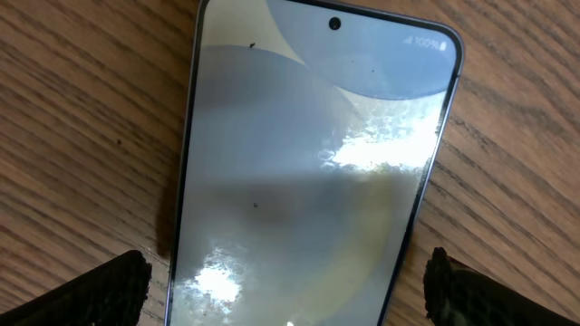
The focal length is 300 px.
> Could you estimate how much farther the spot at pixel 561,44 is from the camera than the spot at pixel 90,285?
2.1 cm
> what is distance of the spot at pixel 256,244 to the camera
9.7 cm
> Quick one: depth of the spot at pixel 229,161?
9.1 cm
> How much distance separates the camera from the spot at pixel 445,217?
10.5 cm
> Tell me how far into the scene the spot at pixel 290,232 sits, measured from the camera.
9.6 cm
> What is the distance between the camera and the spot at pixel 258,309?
10.3 cm
